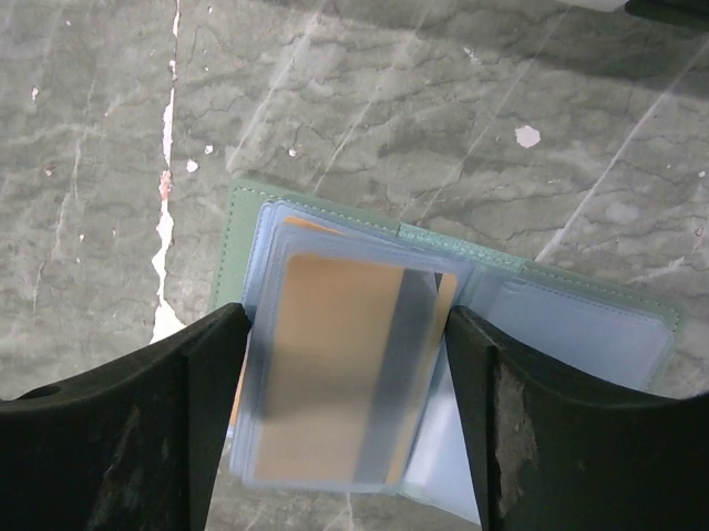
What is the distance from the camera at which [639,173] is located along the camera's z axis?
0.14 m

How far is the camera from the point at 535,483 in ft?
0.24

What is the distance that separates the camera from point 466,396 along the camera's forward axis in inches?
4.82

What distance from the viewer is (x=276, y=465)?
0.496ft

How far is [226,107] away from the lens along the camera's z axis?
14.3 centimetres

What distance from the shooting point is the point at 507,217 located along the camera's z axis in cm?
14.4

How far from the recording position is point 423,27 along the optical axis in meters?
0.13

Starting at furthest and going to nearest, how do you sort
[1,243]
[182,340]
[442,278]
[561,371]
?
[1,243]
[442,278]
[182,340]
[561,371]

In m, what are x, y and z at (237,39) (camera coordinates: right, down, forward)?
(-0.040, -0.071, 0.137)

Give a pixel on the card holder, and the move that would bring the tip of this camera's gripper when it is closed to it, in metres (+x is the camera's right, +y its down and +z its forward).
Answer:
[576,321], offset (0.076, 0.003, -0.002)

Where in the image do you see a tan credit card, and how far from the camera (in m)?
(334, 366), 0.141 m

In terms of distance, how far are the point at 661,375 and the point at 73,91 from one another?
0.23m

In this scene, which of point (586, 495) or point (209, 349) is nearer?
point (586, 495)

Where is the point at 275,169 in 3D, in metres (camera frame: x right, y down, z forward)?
(-0.030, -0.031, 0.147)

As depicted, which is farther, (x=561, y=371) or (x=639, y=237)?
(x=639, y=237)

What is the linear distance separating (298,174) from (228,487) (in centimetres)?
13.6

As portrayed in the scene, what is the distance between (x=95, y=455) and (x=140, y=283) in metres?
0.11

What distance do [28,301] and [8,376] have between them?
3.8 centimetres

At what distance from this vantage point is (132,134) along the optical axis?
0.15 meters
